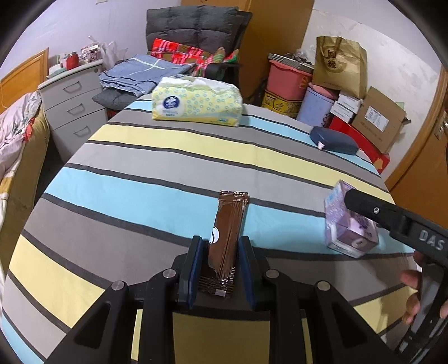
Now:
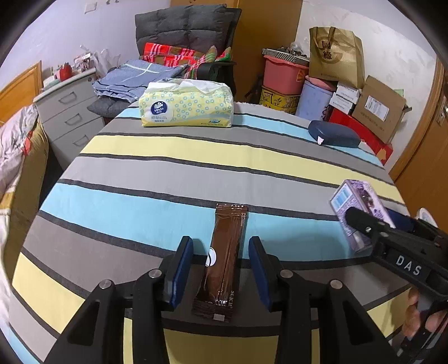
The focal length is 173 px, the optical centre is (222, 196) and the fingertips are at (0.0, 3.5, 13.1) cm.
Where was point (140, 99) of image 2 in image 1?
[153, 92]
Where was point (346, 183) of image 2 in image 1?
[339, 183]
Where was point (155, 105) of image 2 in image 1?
[167, 99]
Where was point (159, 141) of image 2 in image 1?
[170, 134]
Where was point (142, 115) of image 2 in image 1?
[154, 108]
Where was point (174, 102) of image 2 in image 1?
[186, 98]
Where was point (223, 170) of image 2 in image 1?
[232, 166]
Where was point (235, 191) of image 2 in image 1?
[243, 185]
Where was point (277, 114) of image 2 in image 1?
[282, 117]
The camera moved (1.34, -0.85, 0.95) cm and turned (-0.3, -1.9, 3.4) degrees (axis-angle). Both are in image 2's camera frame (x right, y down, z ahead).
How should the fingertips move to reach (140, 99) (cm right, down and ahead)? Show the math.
Same point in image 1: (153, 92)
Lens distortion: too large to triangulate
Estimated depth: about 18.9 cm
Right of the camera: about -11.1 cm
Down from the camera: about -13.2 cm
From the fingertips = (right, down, depth) - fingertips = (-11.1, -13.2, 18.9) - (0.0, 3.5, 13.1) = (-11.1, -16.7, 5.8) cm
Between the fingers? no
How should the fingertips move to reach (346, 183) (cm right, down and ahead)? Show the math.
Same point in image 1: (339, 183)
Lens distortion: too large to triangulate
Estimated depth: about 14.0 cm
Right of the camera: about 12.5 cm
Down from the camera: about -1.2 cm
From the fingertips = (right, down, depth) - fingertips = (12.5, -1.2, 14.0) - (0.0, 3.5, 13.1) = (12.5, -4.7, 0.9) cm
Between the fingers? no
